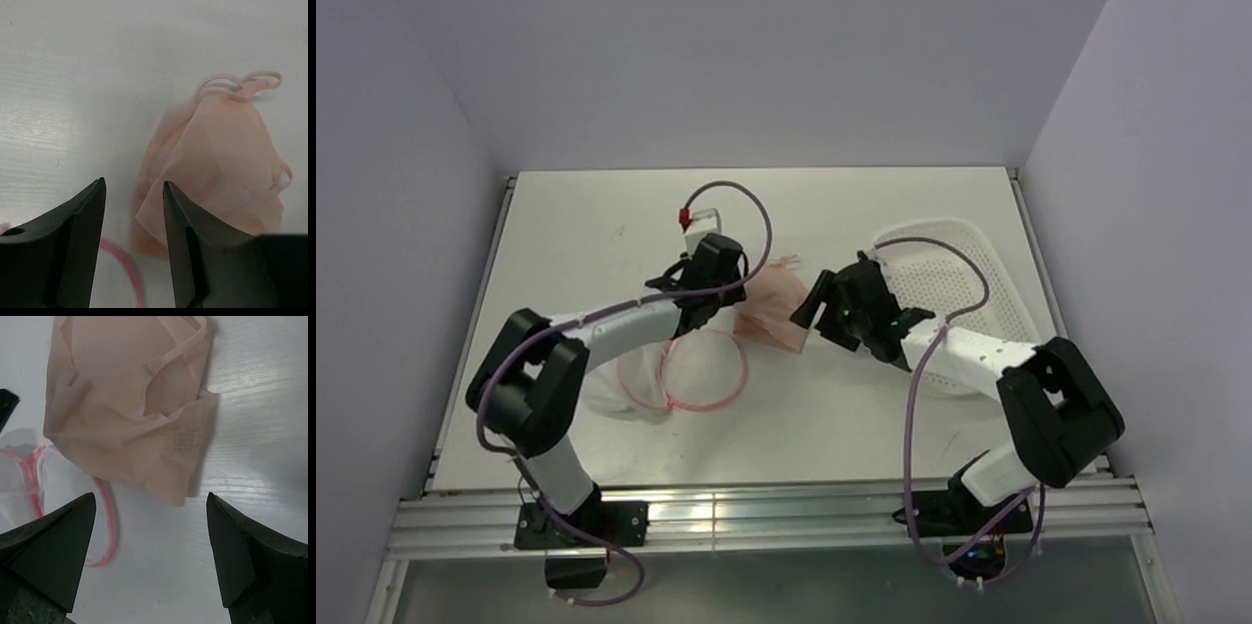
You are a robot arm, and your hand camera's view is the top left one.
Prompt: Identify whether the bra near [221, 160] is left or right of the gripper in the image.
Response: right

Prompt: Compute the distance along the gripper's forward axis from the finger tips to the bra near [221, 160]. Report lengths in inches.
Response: 1.6

